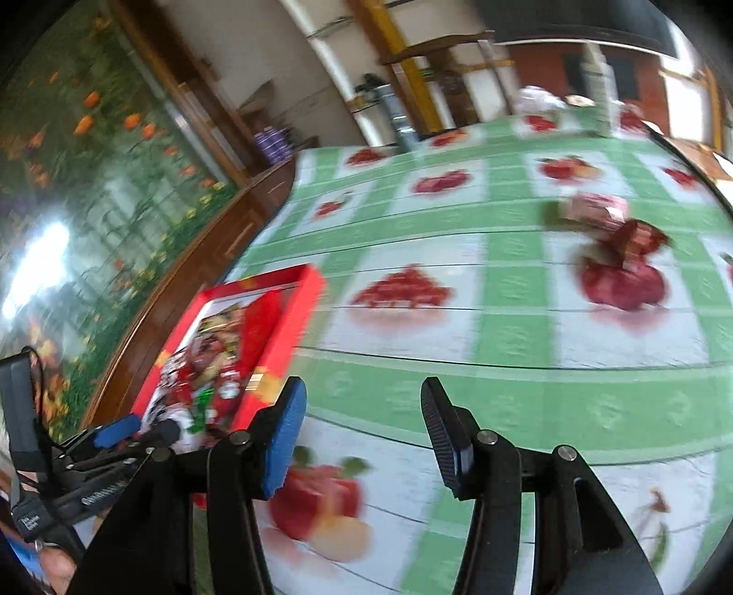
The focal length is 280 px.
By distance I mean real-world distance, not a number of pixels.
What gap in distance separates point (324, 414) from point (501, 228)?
0.234 metres

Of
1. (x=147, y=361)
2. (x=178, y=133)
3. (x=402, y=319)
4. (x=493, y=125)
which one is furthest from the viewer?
(x=178, y=133)

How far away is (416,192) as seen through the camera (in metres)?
0.369

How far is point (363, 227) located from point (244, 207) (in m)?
1.170

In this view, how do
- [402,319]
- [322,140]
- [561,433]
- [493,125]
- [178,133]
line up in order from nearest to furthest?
[561,433], [402,319], [493,125], [178,133], [322,140]

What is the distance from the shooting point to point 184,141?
3.356 feet

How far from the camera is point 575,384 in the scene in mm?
132

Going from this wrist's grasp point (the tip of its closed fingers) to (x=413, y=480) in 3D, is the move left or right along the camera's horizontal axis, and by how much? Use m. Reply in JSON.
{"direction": "right", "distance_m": 0.029}

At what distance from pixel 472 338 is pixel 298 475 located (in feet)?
0.527

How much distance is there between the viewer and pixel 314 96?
1319mm

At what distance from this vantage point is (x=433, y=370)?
18.9cm

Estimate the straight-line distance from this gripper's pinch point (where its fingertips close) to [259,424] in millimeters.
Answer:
57

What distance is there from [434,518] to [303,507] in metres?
0.091

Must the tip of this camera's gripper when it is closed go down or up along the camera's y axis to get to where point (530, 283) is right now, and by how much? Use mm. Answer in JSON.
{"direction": "up", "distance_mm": 57}

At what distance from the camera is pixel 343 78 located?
3.624 feet

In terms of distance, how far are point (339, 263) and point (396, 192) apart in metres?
0.158

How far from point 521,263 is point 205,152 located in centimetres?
152.7

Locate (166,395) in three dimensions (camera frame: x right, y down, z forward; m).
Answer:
(-0.254, 0.110, 0.289)

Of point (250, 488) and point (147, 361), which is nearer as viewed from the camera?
point (250, 488)

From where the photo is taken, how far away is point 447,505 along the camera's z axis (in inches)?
4.94

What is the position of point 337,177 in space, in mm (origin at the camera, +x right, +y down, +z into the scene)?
(-55, -289, 568)

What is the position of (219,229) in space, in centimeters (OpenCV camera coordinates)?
(-66.0, -37.4, 114.8)

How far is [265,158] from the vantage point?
1.370m

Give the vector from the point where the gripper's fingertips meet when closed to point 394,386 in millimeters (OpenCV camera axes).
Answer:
(21, 17, 66)

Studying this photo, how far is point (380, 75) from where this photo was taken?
43.09 inches

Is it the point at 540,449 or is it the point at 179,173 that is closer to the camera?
the point at 540,449

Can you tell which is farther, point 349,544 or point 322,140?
point 322,140
